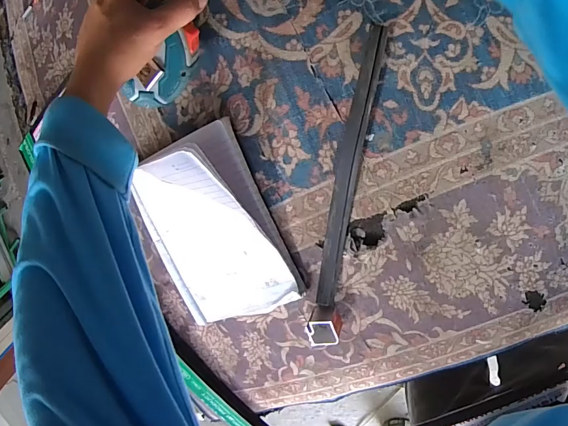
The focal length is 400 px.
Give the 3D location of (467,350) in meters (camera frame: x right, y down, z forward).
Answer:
(0.191, 0.154, 0.389)

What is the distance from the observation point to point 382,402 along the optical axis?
57.81 inches

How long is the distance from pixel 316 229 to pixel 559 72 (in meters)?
0.256

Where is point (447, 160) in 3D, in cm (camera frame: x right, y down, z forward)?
(13.9, -4.6, 32.5)

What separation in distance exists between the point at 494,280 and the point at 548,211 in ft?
0.286

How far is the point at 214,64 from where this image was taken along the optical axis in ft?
1.193

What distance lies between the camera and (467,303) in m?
0.367

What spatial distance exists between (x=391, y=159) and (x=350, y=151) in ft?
0.121

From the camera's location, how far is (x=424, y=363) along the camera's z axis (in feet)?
1.357

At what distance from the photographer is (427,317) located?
1.271ft

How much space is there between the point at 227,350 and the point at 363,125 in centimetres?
32.9

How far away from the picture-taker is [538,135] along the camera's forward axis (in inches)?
11.29

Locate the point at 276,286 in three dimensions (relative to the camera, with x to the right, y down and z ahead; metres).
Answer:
(-0.010, 0.074, 0.414)

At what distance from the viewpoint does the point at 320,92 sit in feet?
1.116

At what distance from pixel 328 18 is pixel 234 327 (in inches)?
13.79

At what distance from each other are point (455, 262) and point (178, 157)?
27.5cm

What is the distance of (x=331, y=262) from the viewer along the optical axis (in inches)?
15.19

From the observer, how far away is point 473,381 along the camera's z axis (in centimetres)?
54.7
